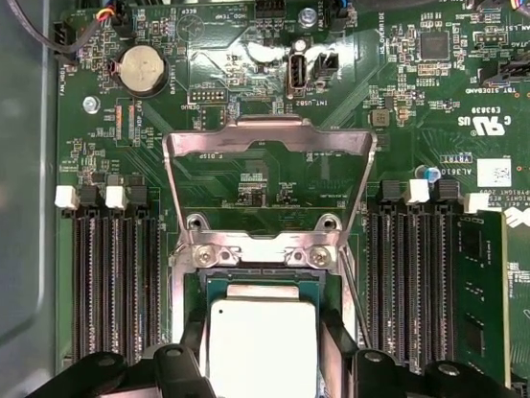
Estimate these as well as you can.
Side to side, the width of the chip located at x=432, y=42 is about 0.01 m.
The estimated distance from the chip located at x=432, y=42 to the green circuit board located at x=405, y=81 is 0.02 m.
